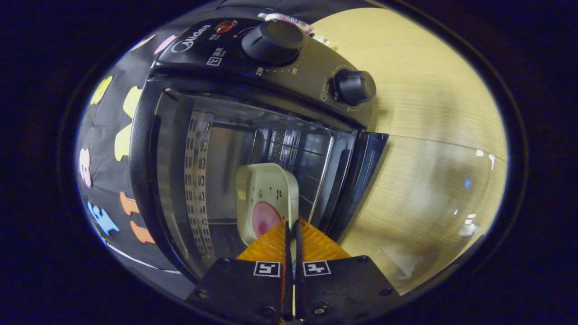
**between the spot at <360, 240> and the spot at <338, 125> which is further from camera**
the spot at <360, 240>

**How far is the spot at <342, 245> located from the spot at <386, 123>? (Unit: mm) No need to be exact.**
178 millimeters

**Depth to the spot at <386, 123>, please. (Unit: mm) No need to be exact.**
127 millimeters

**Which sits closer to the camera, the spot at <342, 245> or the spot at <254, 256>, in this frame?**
the spot at <254, 256>

